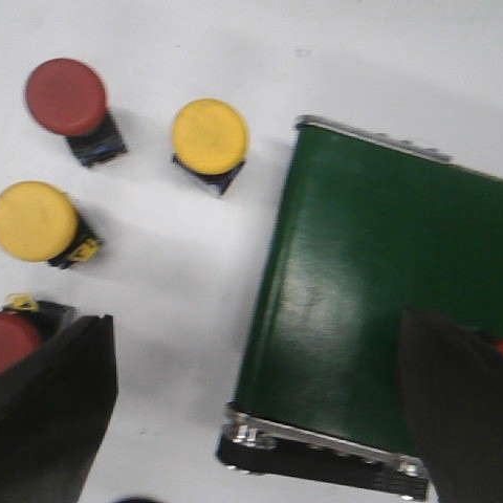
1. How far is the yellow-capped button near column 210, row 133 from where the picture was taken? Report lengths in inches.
~9.9 inches.
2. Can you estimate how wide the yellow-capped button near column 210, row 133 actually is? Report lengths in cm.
~3.6 centimetres.
